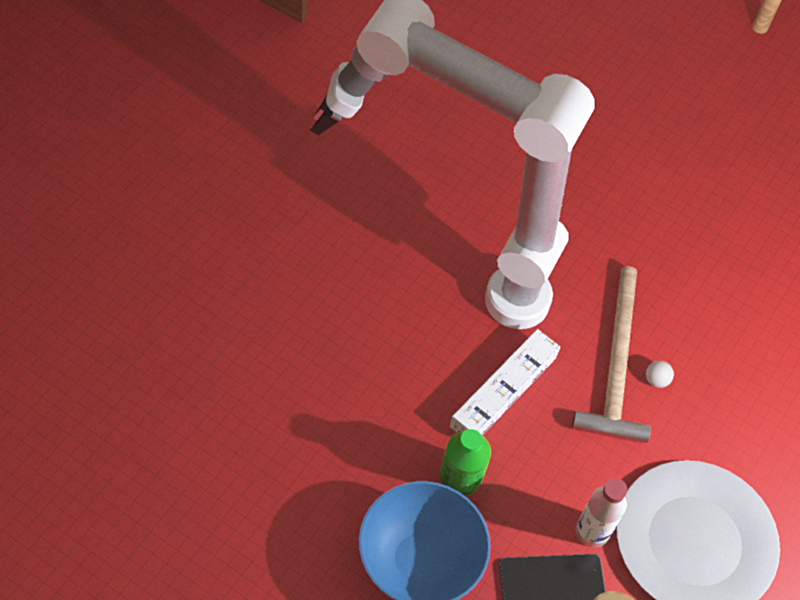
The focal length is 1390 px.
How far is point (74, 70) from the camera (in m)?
2.279
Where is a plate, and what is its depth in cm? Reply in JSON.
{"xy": [698, 534], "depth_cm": 194.9}
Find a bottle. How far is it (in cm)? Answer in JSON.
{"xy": [602, 513], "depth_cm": 183.7}
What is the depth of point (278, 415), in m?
1.993
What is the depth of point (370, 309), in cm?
209.5
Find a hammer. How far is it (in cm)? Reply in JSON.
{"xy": [617, 374], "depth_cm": 204.5}
